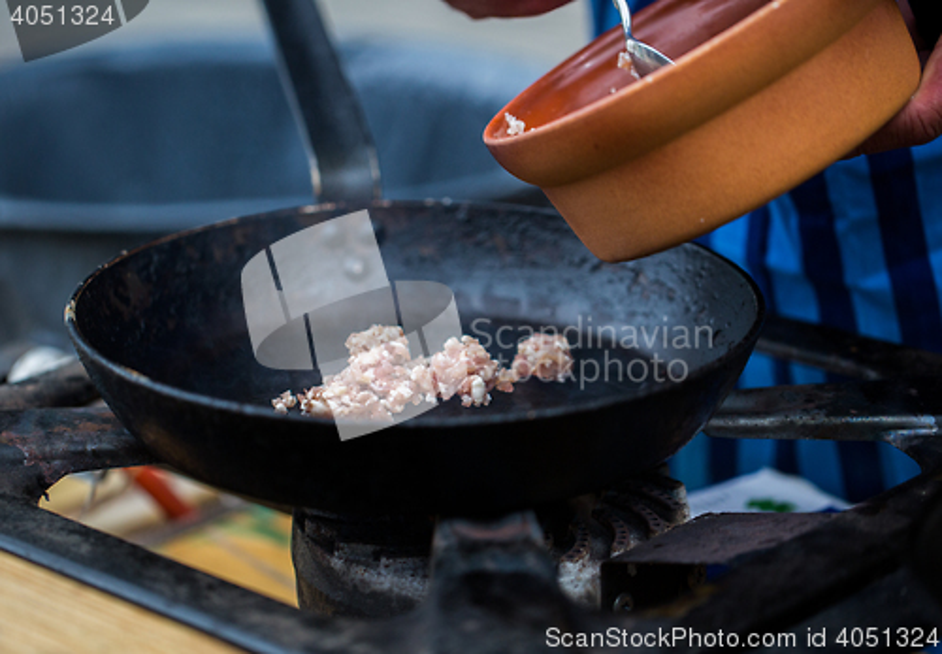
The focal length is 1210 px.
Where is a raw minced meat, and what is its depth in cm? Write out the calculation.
Position in the image: (422, 377)
Opposite edges: (272, 400), (569, 355)
Apparent size = √((569 - 272)² + (400 - 355)²) = 300 px
Physical size ≈ 12.4 cm
Depth = focal length × physical size / apparent size = 1210 × 12.4 / 300 = 50.0 cm
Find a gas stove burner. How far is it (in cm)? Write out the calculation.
Position in the image: (406, 547)
Opposite edges: (296, 570), (688, 517)
Apparent size = √((688 - 296)² + (570 - 517)²) = 396 px
Physical size ≈ 15.0 cm
Depth = focal length × physical size / apparent size = 1210 × 15.0 / 396 = 45.8 cm
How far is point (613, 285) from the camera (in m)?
0.589
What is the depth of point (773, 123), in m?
0.407
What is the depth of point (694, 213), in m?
0.418
